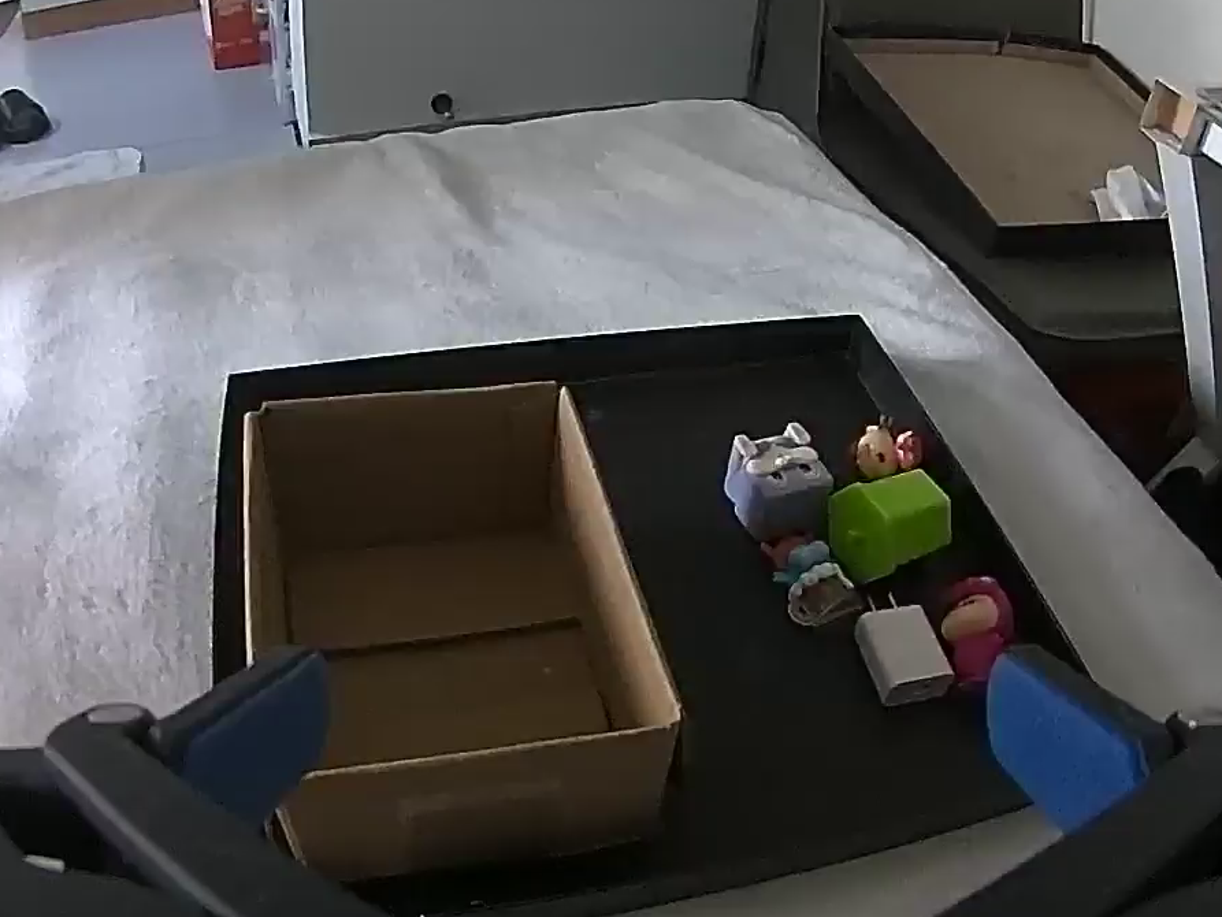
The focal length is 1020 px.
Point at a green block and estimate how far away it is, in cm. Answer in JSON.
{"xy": [890, 522], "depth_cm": 46.8}
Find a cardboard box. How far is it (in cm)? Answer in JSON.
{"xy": [434, 539], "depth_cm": 47.8}
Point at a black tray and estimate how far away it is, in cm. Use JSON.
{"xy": [791, 775], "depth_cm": 40.6}
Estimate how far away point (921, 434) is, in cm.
55.6
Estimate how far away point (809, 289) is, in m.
0.704
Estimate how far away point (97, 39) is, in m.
2.199
